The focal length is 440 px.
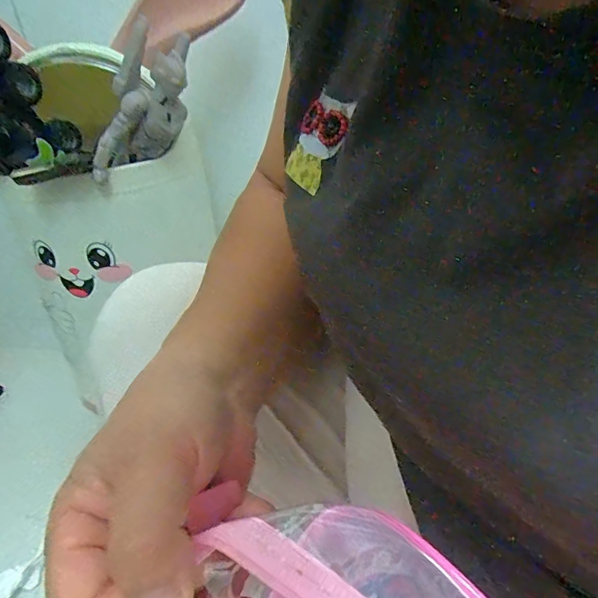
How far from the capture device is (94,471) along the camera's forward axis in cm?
15.5

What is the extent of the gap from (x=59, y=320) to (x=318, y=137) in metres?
0.49

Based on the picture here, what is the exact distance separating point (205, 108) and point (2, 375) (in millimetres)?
701

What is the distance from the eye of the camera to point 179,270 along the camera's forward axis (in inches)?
15.00

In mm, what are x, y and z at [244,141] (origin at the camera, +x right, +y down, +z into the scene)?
(-79, -227, 640)

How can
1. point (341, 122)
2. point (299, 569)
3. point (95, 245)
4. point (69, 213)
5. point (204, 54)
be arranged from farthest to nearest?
point (204, 54) > point (95, 245) > point (69, 213) > point (341, 122) > point (299, 569)

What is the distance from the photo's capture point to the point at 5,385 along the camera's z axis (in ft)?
3.02

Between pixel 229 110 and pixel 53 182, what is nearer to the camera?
pixel 53 182

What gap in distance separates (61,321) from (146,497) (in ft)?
1.60

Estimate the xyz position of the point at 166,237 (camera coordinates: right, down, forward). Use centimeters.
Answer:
(-16.7, -7.8, 56.4)

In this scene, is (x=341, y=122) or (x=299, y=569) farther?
(x=341, y=122)

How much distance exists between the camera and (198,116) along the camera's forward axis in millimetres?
564

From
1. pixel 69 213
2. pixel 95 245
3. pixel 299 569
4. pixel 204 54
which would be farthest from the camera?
pixel 204 54

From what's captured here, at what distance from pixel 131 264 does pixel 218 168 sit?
7.20 inches

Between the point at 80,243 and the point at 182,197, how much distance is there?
0.14 meters

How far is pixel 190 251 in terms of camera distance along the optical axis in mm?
609

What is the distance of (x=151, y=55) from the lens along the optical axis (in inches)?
17.89

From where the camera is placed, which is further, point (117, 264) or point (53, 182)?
point (117, 264)

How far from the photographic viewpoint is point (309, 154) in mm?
198

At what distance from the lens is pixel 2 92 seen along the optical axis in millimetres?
498

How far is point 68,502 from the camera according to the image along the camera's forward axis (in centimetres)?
15.2

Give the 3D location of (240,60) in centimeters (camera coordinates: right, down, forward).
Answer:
(-8.1, -33.0, 61.3)

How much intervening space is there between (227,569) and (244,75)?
24.77 inches
